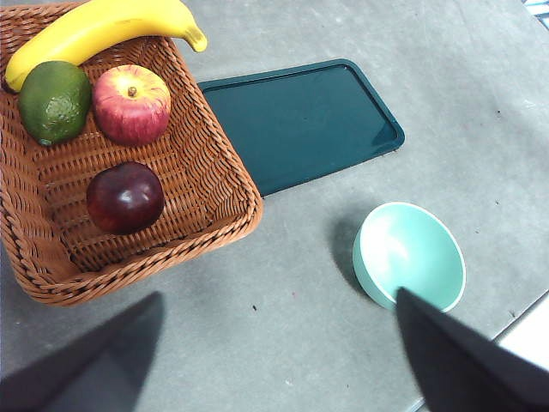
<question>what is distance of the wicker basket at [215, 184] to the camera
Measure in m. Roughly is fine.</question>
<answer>Depth: 0.38 m.</answer>
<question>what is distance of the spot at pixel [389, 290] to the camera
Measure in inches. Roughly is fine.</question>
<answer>I'd say 17 in.</answer>
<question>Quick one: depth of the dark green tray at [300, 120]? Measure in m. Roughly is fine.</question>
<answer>0.50 m from the camera.</answer>
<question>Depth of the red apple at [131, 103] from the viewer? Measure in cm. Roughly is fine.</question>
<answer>Maybe 35 cm.</answer>
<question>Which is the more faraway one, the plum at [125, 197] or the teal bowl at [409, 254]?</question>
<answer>Looks like the teal bowl.</answer>
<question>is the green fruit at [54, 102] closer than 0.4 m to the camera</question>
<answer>Yes</answer>
